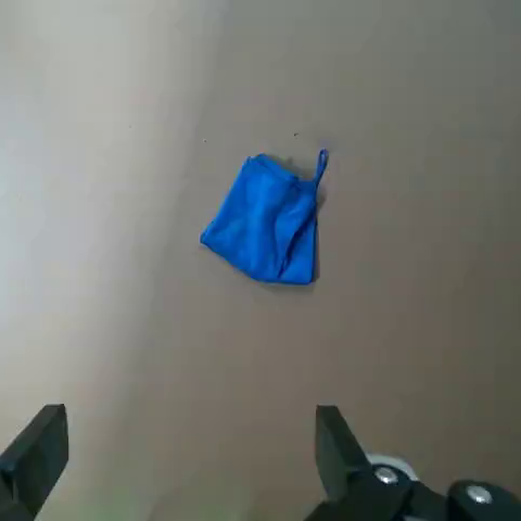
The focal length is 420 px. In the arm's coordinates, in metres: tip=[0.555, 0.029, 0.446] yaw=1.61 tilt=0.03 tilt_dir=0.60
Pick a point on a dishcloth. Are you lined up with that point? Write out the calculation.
Dishcloth: pixel (264, 221)
Spot straight below the gripper: (206, 256)
Gap right in the image ≈ 0.079 m
Gap up in the image ≈ 0.047 m
Image right, in the arm's axes = (cos(yaw), sin(yaw)) = (cos(1.61), sin(1.61)) = (-0.039, 0.999)
Image up, in the arm's axes = (-sin(yaw), cos(yaw)) = (-0.999, -0.039)
Move = gap right × image right + gap up × image up = 0.079 × (-0.039, 0.999) + 0.047 × (-0.999, -0.039) = (-0.050, 0.077) m
Goal = tip + move = (0.555, 0.029) + (-0.050, 0.077) = (0.505, 0.106) m
Distance to move = √((-0.050)² + 0.077²) = 0.092 m
Lined up (within 0.02 m)? 0.092 ≥ 0.02, so no
